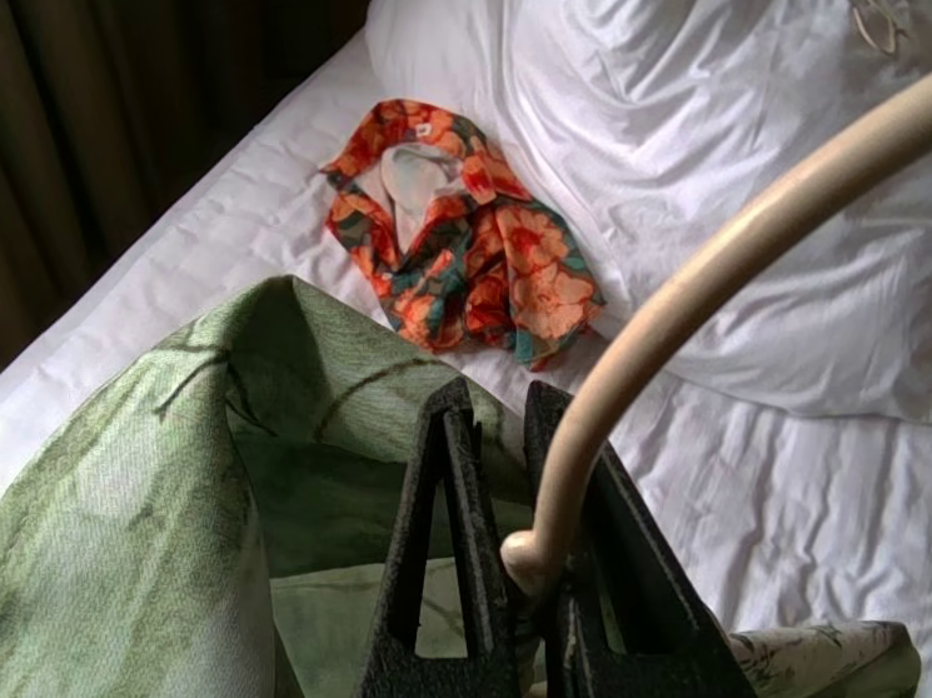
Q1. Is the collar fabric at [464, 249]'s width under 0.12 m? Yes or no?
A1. No.

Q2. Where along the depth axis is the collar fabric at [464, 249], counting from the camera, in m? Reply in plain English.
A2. 0.931 m, roughly.

